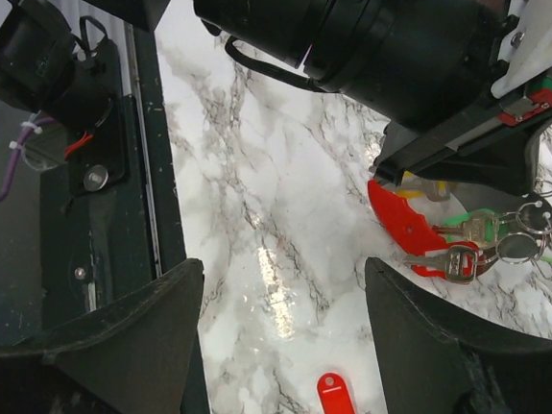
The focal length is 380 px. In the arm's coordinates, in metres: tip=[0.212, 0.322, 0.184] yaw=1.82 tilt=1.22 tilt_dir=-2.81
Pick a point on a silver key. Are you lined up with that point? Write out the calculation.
Silver key: at (472, 230)
Spot straight below the gripper: (337, 309)
Error right in the picture ≈ 0.100 m
Error up in the picture ≈ 0.044 m
Picture right, in the arm's axes = (cos(yaw), sin(yaw)) = (cos(1.82), sin(1.82)) = (-0.247, 0.969)
Picture up, in the arm's axes = (-sin(yaw), cos(yaw)) = (-0.969, -0.247)
Move = error right × picture right + error up × picture up = 0.100 × (-0.247, 0.969) + 0.044 × (-0.969, -0.247) = (-0.067, 0.086) m
New position = tip + move = (0.212, 0.322) + (-0.067, 0.086) = (0.145, 0.408) m
Length of the move = √((-0.067)² + 0.086²) = 0.109 m
Lined up (within 0.02 m)? 0.109 ≥ 0.02, so no
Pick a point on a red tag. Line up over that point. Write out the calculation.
Red tag: at (331, 387)
Spot straight below the gripper: (337, 309)
Error right in the picture ≈ -0.007 m
Error up in the picture ≈ -0.058 m
Picture right, in the arm's axes = (cos(yaw), sin(yaw)) = (cos(1.82), sin(1.82)) = (-0.247, 0.969)
Picture up, in the arm's axes = (-sin(yaw), cos(yaw)) = (-0.969, -0.247)
Move = error right × picture right + error up × picture up = -0.007 × (-0.247, 0.969) + (-0.058) × (-0.969, -0.247) = (0.058, 0.008) m
New position = tip + move = (0.212, 0.322) + (0.058, 0.008) = (0.270, 0.330) m
Length of the move = √(0.058² + 0.008²) = 0.059 m
Already lined up (within 0.02 m)? 0.059 ≥ 0.02, so no
